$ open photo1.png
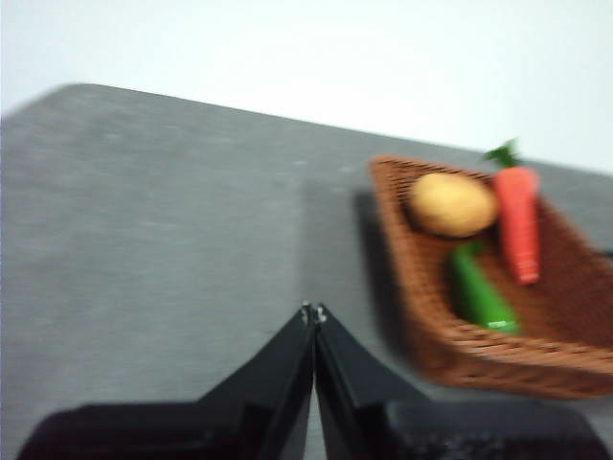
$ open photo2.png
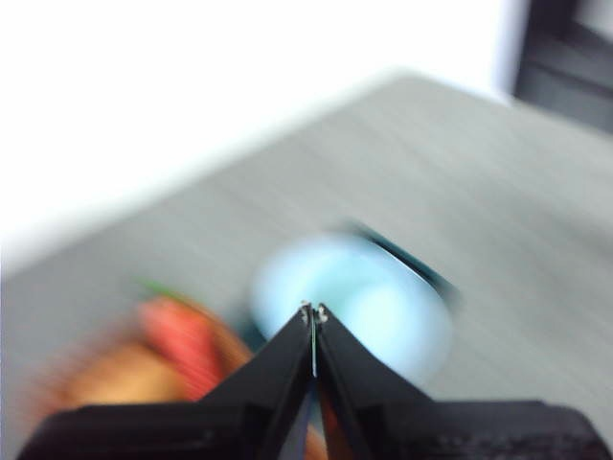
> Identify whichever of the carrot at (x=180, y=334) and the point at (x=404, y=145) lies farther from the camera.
the point at (x=404, y=145)
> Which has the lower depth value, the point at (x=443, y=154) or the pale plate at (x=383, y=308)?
the pale plate at (x=383, y=308)
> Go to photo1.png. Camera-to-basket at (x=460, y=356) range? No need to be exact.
261 millimetres
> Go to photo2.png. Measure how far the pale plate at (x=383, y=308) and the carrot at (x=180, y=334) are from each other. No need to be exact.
247 millimetres
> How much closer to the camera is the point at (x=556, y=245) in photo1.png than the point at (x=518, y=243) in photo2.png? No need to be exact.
224 millimetres
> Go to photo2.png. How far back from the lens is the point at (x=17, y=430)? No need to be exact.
458 millimetres
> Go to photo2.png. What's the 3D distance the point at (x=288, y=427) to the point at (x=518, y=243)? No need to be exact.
623 millimetres
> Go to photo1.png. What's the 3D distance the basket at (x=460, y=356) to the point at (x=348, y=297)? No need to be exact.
114 millimetres
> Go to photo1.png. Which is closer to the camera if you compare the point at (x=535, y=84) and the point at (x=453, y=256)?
the point at (x=453, y=256)
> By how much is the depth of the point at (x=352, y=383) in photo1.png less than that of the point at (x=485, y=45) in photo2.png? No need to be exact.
1190 millimetres
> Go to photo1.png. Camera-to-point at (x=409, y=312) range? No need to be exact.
302 millimetres
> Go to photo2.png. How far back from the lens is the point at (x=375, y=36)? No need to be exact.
986 millimetres
